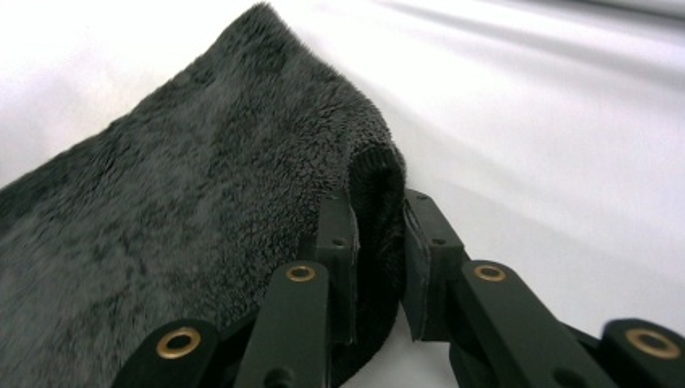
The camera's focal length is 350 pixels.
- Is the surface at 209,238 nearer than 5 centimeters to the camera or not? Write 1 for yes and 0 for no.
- 0
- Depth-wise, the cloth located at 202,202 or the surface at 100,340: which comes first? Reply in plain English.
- Between the cloth located at 202,202 and the surface at 100,340, the one that comes first in depth is the surface at 100,340.
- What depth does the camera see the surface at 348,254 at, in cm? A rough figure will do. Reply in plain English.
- The depth of the surface at 348,254 is 7 centimeters.
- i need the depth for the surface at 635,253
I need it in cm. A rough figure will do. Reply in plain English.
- The estimated depth of the surface at 635,253 from the camera is 10 centimeters.
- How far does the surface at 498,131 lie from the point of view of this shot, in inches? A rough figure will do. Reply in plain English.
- Relative to the camera, the surface at 498,131 sits at a depth of 5 inches.
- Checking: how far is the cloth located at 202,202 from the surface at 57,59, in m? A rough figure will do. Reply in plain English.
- The cloth located at 202,202 and the surface at 57,59 sit about 0.21 meters from each other.
